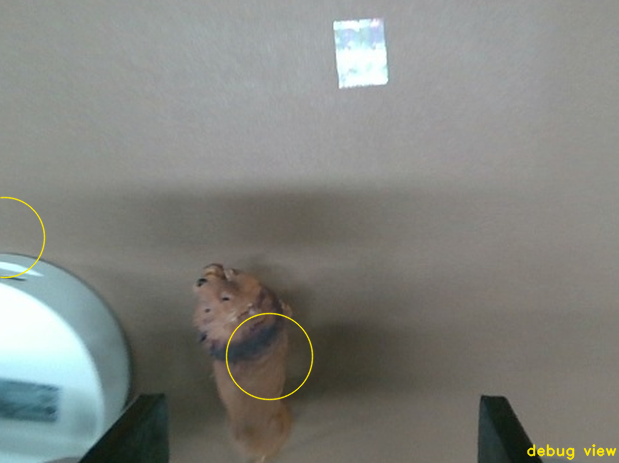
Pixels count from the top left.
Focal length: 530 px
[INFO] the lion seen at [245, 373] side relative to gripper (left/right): left
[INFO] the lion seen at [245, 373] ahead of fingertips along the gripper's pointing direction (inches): 1.7
